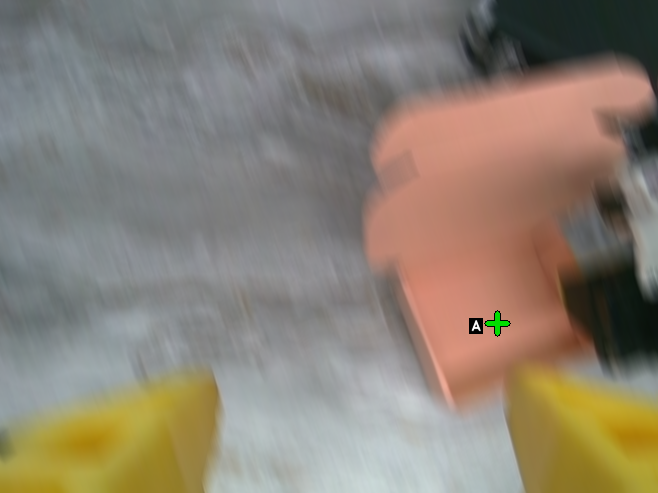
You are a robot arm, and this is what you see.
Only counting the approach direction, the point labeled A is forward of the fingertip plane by twenty-four centimetres.
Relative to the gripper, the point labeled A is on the right.
